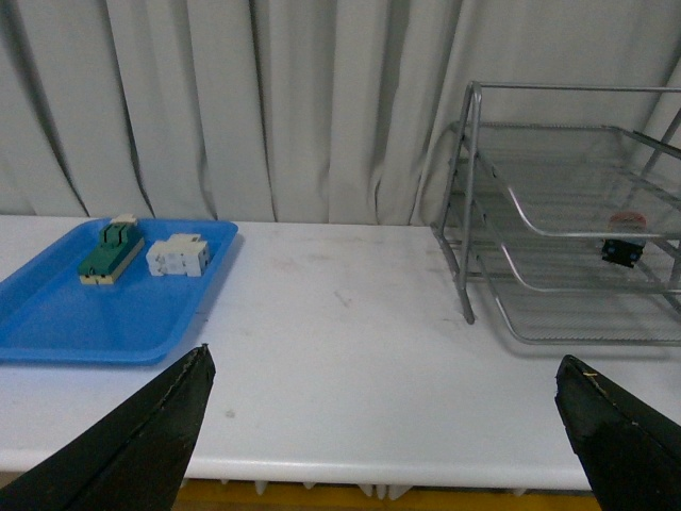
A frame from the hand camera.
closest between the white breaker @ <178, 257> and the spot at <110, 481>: the spot at <110, 481>
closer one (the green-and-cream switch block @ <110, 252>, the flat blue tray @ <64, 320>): the flat blue tray
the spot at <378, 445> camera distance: 38 cm
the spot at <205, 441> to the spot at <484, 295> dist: 40 cm
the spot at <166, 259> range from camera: 61 cm
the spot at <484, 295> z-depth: 59 cm
